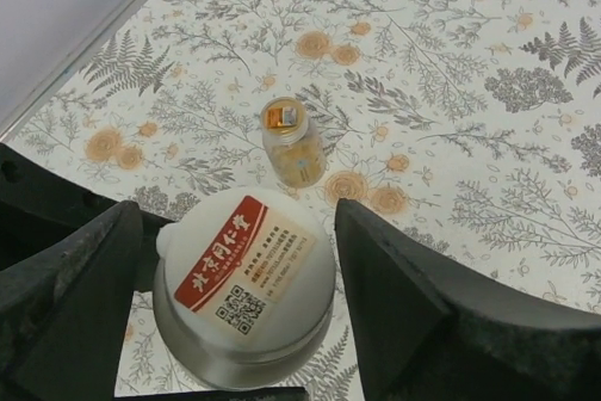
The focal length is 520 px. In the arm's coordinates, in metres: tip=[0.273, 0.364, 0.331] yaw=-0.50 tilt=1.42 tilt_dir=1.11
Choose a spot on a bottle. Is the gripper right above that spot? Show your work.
Bottle: pixel (292, 140)
Where the gripper would land: (348, 369)
Error right in the image ≈ -0.020 m
Error up in the image ≈ 0.169 m
Image right, in the arm's axes = (cos(yaw), sin(yaw)) = (cos(-0.50), sin(-0.50)) = (0.878, -0.479)
Image up, in the arm's axes = (-sin(yaw), cos(yaw)) = (0.479, 0.878)
Move = error right · image right + error up · image up = -0.020 · (0.878, -0.479) + 0.169 · (0.479, 0.878) = (0.063, 0.158) m
Goal = tip + move = (0.273, 0.364) + (0.063, 0.158) = (0.336, 0.522) m
Length of the move = √(0.063² + 0.158²) = 0.170 m
Lined up (within 0.02 m)? 0.170 ≥ 0.02, so no
